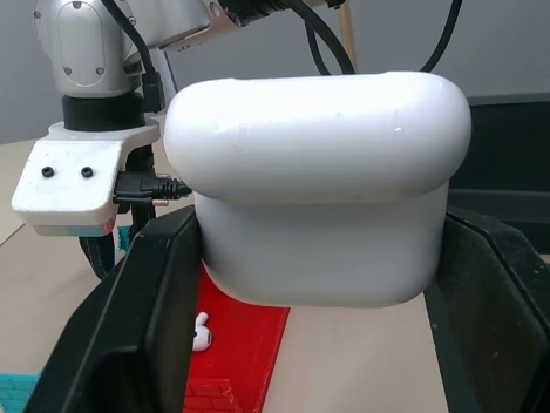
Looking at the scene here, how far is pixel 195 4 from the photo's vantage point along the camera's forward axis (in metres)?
0.253

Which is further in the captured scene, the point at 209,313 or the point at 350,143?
the point at 209,313

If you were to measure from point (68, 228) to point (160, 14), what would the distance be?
12.8 cm

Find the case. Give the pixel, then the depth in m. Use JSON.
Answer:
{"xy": [317, 196], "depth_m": 0.078}

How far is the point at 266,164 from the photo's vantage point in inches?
2.92

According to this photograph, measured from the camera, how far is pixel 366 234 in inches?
3.42

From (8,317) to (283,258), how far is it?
0.330 m

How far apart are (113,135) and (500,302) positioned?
0.231 m

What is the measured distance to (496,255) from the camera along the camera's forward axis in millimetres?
76

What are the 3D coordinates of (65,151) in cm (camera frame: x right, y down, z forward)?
(-10.9, -2.8, 23.7)

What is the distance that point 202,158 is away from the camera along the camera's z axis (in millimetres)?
75

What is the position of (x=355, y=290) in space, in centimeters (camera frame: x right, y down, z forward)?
(1.6, 1.7, 9.3)

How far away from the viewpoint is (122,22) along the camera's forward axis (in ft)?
0.801

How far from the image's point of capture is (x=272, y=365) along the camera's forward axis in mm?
247

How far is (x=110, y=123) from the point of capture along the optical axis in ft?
0.882

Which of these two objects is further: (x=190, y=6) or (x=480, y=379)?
(x=190, y=6)

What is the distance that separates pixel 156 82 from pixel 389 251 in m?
0.225

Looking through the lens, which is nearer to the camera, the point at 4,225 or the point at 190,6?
the point at 190,6
